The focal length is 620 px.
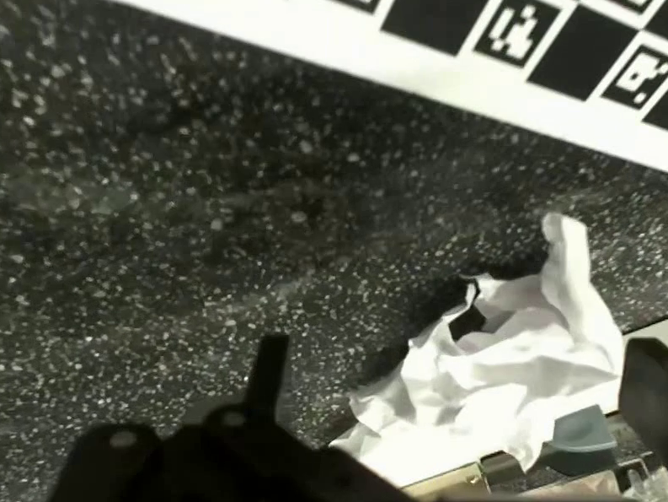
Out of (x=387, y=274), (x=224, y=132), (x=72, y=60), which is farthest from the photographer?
(x=387, y=274)

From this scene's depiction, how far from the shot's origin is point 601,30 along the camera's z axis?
14.1 centimetres

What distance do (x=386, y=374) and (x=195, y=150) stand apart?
14.0cm

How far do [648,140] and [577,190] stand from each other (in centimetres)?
3.3

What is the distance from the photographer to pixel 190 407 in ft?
0.826

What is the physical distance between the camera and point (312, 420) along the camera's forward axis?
28.0 cm

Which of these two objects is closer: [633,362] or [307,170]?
[633,362]

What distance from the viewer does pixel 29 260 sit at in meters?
0.178

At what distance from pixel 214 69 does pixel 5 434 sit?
179 mm

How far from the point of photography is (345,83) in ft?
0.509

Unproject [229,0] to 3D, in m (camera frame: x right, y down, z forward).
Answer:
(-0.020, -0.048, 0.119)

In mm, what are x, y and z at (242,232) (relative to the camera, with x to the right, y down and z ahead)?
(-27, -5, 186)

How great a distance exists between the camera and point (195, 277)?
0.643 feet

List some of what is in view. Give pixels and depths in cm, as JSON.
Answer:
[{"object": "dark speckled counter", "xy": [94, 218], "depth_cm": 17.1}, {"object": "checkered mat", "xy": [558, 106], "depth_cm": 15.4}]

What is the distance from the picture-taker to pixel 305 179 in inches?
6.90

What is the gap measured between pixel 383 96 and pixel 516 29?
0.121ft

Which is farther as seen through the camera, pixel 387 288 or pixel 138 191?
pixel 387 288

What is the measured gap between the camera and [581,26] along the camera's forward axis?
139mm
